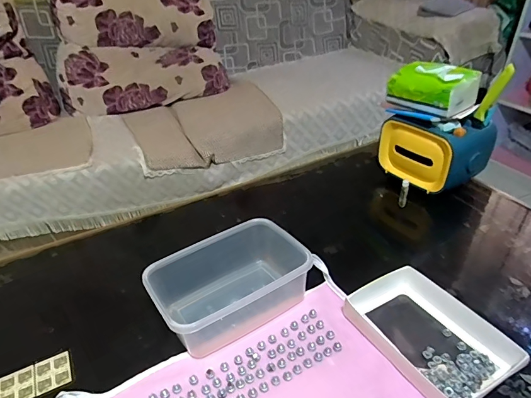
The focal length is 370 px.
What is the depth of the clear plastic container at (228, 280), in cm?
62.0
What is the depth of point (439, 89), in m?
0.72
